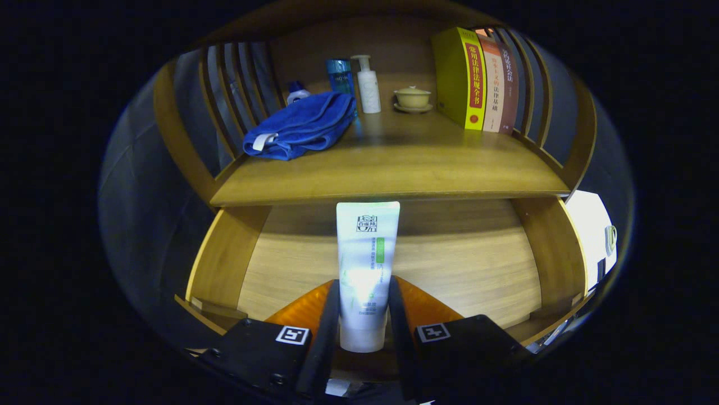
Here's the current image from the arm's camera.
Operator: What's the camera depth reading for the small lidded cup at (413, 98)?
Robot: 326mm
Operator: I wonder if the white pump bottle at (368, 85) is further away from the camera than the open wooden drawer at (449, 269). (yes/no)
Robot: Yes
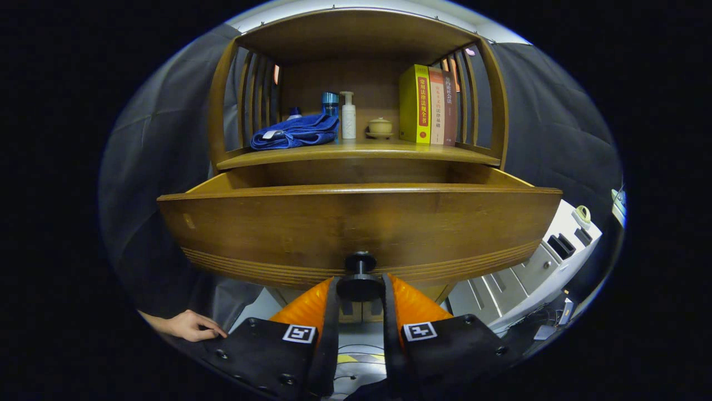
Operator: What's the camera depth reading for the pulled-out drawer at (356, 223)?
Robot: 155mm
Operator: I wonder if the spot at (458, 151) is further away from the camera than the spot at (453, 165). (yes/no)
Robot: No
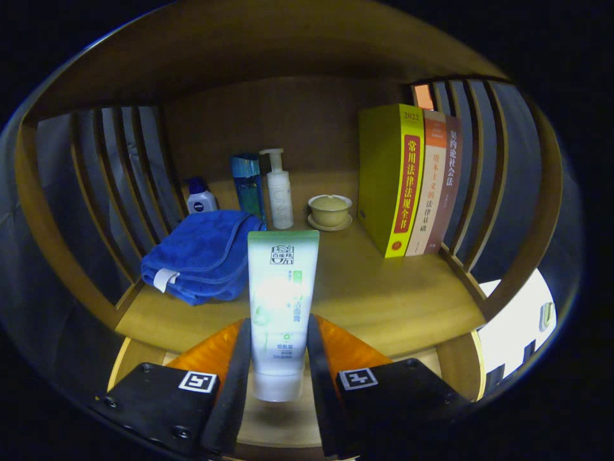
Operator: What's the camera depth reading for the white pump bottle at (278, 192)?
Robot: 424mm
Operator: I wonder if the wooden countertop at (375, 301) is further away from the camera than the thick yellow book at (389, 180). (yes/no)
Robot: No
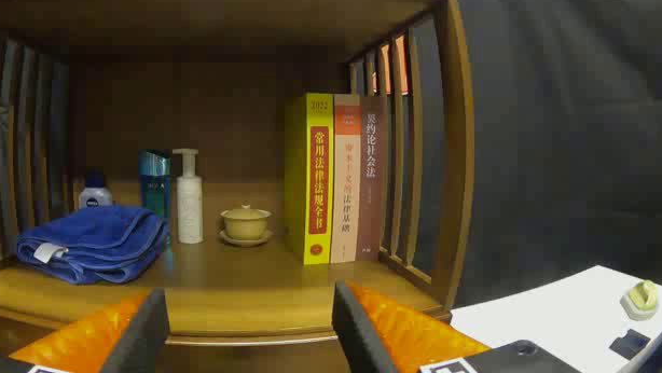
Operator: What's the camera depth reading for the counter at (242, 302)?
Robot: 389mm
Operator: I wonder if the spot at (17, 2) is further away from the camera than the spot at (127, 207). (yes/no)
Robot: No
